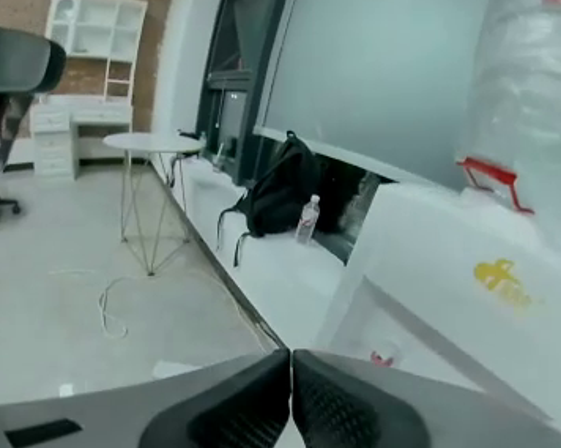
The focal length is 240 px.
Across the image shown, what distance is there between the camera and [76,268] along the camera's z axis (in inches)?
44.19

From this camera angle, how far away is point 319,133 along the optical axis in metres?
1.24

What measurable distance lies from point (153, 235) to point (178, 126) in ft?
4.22

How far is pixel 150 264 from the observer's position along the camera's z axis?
136.1cm

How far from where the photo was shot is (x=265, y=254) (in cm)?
103.3

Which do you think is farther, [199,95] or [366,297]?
[199,95]

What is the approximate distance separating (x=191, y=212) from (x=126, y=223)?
54.5 centimetres

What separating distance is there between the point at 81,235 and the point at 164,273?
28.88 inches

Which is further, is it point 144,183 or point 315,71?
point 144,183

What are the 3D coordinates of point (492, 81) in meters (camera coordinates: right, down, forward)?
(0.250, -0.174, 0.200)

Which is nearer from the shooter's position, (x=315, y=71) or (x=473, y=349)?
(x=473, y=349)

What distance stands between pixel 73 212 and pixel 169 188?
0.88 meters

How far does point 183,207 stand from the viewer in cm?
185.9

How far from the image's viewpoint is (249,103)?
152.7cm

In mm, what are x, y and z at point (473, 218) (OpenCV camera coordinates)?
(181, -6, 186)

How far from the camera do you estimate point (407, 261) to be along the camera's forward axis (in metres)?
0.23

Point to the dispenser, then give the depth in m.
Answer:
(492,297), 0.164 m

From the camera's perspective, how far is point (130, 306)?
1032 millimetres
